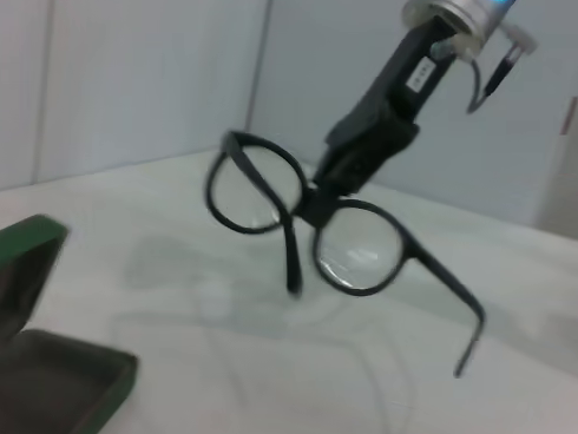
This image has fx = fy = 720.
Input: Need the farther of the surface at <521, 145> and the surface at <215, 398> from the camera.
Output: The surface at <521, 145>
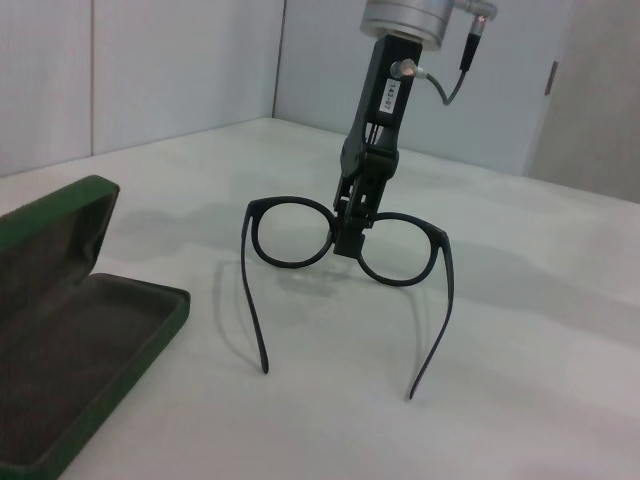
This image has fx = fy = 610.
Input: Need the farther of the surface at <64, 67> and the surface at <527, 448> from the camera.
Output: The surface at <64, 67>
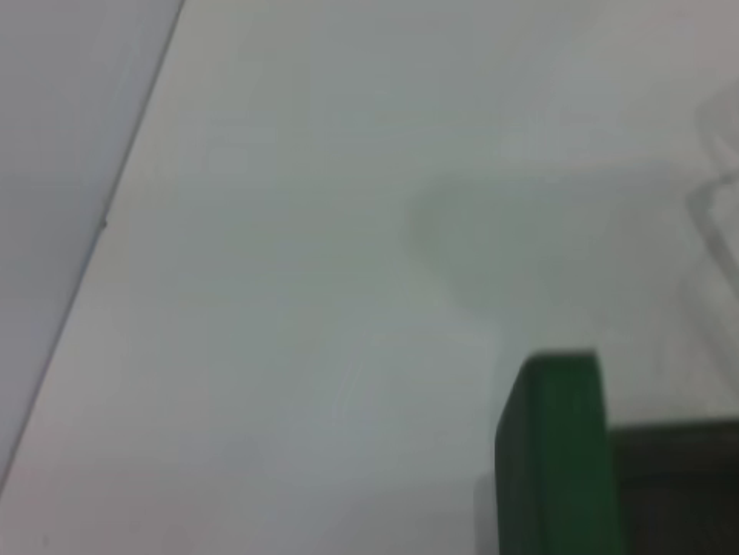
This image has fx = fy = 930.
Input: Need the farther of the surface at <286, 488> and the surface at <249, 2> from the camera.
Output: The surface at <249, 2>
